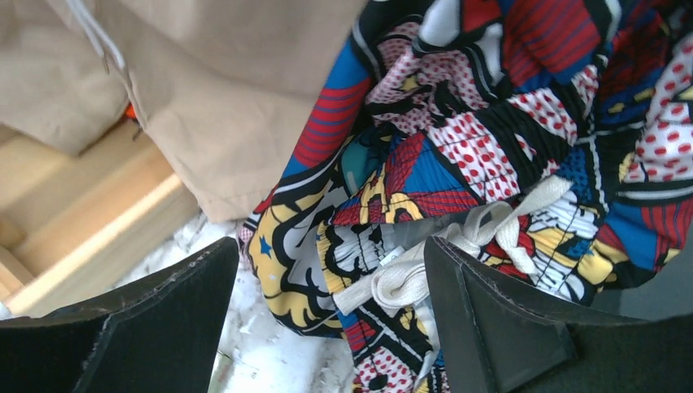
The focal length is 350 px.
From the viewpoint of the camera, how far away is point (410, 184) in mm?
160

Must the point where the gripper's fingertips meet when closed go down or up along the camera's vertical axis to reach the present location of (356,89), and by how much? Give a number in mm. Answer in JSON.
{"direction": "up", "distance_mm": 61}

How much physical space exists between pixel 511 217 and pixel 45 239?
40.0 centimetres

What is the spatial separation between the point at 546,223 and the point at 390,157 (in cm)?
8.6

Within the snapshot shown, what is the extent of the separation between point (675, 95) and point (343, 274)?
0.180 m

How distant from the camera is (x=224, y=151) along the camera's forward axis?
34.5 centimetres

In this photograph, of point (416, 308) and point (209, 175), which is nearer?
point (416, 308)

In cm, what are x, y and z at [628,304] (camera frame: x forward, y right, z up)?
(35.0, 27.9, -10.3)

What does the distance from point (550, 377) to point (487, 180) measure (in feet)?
0.315

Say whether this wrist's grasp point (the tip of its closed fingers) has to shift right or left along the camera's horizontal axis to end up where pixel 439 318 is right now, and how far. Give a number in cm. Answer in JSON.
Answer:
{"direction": "right", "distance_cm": 3.9}

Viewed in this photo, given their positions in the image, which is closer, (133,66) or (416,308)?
(416,308)

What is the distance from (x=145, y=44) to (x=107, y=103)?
0.368 feet

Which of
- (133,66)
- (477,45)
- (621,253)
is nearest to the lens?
(477,45)

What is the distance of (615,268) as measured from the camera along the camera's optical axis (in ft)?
0.552

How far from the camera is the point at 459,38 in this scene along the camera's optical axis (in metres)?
0.118

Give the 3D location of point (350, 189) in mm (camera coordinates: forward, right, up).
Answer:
(211, 0, 7)

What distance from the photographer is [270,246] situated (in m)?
0.213

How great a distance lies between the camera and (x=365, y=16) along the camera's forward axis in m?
0.118

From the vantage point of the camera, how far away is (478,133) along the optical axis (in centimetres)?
14.0

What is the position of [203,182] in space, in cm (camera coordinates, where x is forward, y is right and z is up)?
(32.7, -13.6, 1.7)

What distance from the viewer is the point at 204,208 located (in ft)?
1.063

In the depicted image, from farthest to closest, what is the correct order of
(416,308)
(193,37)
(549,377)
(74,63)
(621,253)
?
1. (74,63)
2. (193,37)
3. (416,308)
4. (621,253)
5. (549,377)

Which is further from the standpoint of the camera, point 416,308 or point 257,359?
point 257,359

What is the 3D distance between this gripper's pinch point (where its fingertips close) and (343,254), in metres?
0.078

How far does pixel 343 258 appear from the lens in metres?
0.225

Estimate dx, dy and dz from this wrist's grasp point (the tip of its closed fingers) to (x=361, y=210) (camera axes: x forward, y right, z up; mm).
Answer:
(35, 13, 14)

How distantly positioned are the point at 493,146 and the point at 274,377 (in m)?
0.255
